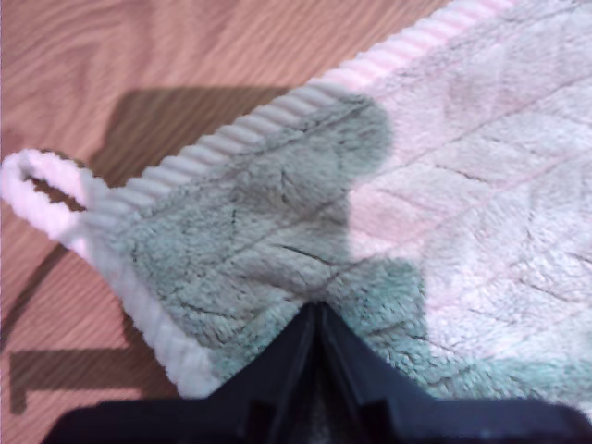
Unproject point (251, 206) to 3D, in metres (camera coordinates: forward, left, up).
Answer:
(0.133, 0.016, 0.007)

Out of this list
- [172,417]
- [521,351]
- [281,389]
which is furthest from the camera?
[521,351]

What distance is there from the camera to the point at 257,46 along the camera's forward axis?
5.70 inches

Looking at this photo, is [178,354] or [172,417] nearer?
[172,417]

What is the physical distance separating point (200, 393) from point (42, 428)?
0.185ft

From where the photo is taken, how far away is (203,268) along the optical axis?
0.131m

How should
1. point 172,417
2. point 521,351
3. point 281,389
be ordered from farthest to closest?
point 521,351 > point 281,389 > point 172,417

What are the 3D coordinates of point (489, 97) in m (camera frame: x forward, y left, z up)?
(0.133, -0.059, 0.041)

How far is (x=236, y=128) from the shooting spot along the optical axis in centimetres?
13.8

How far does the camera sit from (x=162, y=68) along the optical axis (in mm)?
144

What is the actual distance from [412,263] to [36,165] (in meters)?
0.125

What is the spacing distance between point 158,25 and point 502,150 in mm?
122

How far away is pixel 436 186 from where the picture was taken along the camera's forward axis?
0.131 m

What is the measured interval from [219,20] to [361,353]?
0.393 ft

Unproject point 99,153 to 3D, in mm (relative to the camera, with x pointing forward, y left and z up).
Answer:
(142, 68, 25)

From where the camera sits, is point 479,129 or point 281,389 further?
point 479,129

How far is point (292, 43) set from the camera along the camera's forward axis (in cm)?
14.5

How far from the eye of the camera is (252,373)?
90 mm

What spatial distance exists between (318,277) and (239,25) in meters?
0.091

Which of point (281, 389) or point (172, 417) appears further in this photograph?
point (281, 389)

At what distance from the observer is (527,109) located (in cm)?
13.3

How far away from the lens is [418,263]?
0.129 m

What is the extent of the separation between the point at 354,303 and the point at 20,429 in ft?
0.373
